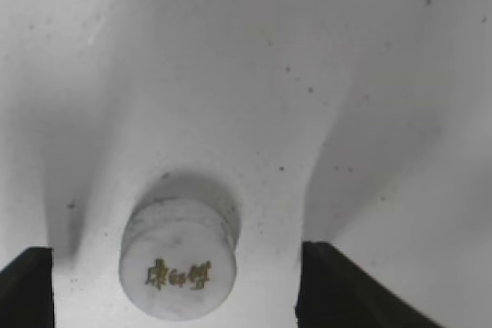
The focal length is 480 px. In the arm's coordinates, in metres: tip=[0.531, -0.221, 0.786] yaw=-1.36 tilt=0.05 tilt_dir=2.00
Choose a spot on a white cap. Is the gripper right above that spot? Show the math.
White cap: pixel (176, 266)
Where the gripper would land: (178, 280)
Offset right in the image ≈ 0.000 m
Offset up in the image ≈ 0.009 m
Image right, in the arm's axes = (cos(yaw), sin(yaw)) = (cos(-1.36), sin(-1.36)) = (0.209, -0.978)
Image up, in the arm's axes = (-sin(yaw), cos(yaw)) = (0.978, 0.209)
Move = offset right × image right + offset up × image up = 0.000 × (0.209, -0.978) + 0.009 × (0.978, 0.209) = (0.009, 0.002) m
New position = tip + move = (0.531, -0.221) + (0.009, 0.002) = (0.540, -0.219) m
Distance to move = √(0.009² + 0.002²) = 0.009 m
Lined up (within 0.02 m)? 0.009 < 0.02, so yes
